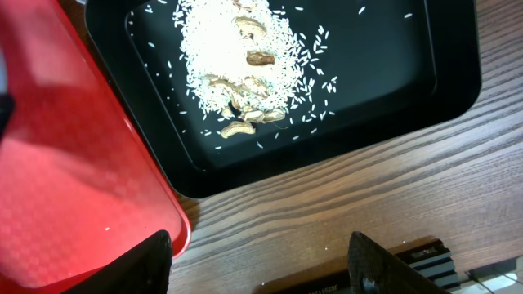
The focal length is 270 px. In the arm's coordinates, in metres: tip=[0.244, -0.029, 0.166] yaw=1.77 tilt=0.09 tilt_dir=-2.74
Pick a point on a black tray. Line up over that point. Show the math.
Black tray: pixel (391, 82)
Spot straight below the gripper: (263, 124)
Offset right in the picture ≈ 0.115 m
Offset up in the picture ≈ 0.041 m
Picture right, in the arm's axes = (cos(yaw), sin(yaw)) = (cos(1.77), sin(1.77)) = (-0.198, 0.980)
Picture up, in the arm's axes = (-sin(yaw), cos(yaw)) = (-0.980, -0.198)
Move = offset right × picture right + offset up × picture up = 0.115 × (-0.198, 0.980) + 0.041 × (-0.980, -0.198) = (-0.063, 0.105) m
New position = tip + move = (0.244, -0.029) + (-0.063, 0.105) = (0.181, 0.076) m
Length of the move = √((-0.063)² + 0.105²) = 0.122 m
Already lined up (within 0.02 m)? 0.122 ≥ 0.02, so no
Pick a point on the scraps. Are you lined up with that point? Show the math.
Scraps: pixel (261, 59)
Spot straight below the gripper: (263, 124)
Offset right in the picture ≈ -0.002 m
Offset up in the picture ≈ 0.060 m
Picture right, in the arm's axes = (cos(yaw), sin(yaw)) = (cos(1.77), sin(1.77)) = (-0.198, 0.980)
Picture up, in the arm's axes = (-sin(yaw), cos(yaw)) = (-0.980, -0.198)
Move = offset right × picture right + offset up × picture up = -0.002 × (-0.198, 0.980) + 0.060 × (-0.980, -0.198) = (-0.058, -0.014) m
New position = tip + move = (0.244, -0.029) + (-0.058, -0.014) = (0.186, -0.043) m
Length of the move = √((-0.058)² + (-0.014)²) = 0.060 m
Lined up (within 0.02 m)? 0.060 ≥ 0.02, so no
